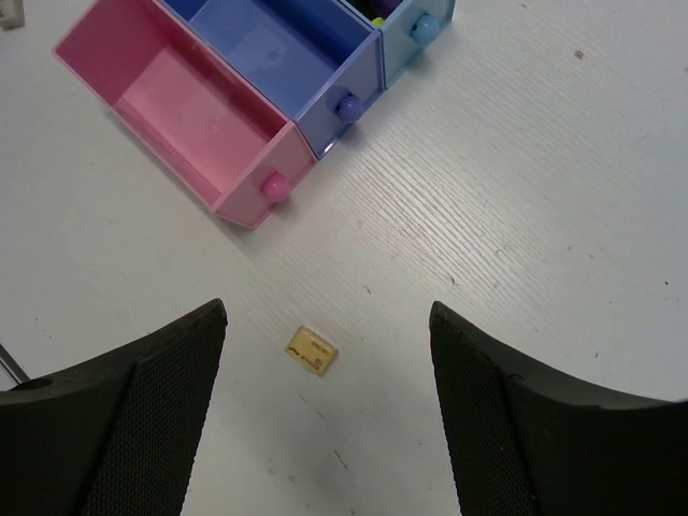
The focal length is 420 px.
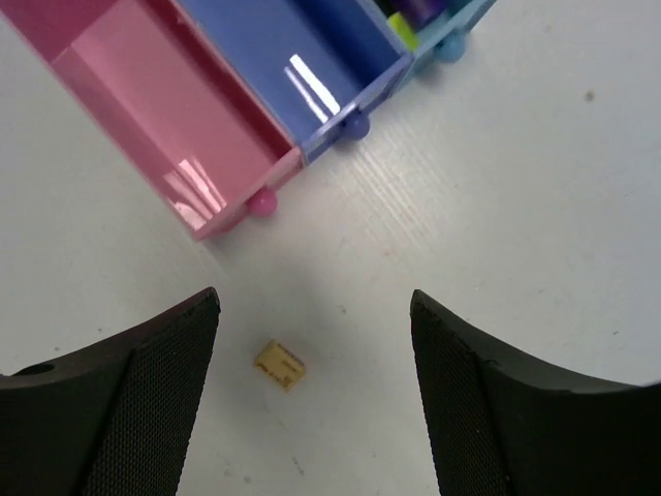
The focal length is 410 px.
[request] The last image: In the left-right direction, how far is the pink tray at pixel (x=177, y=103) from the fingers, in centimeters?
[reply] 10.0 cm to the left.
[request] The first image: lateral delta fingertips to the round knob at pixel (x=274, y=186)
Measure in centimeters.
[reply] 4.2 cm to the left.
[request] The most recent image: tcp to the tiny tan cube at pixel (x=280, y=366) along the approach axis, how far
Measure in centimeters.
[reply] 3.7 cm.
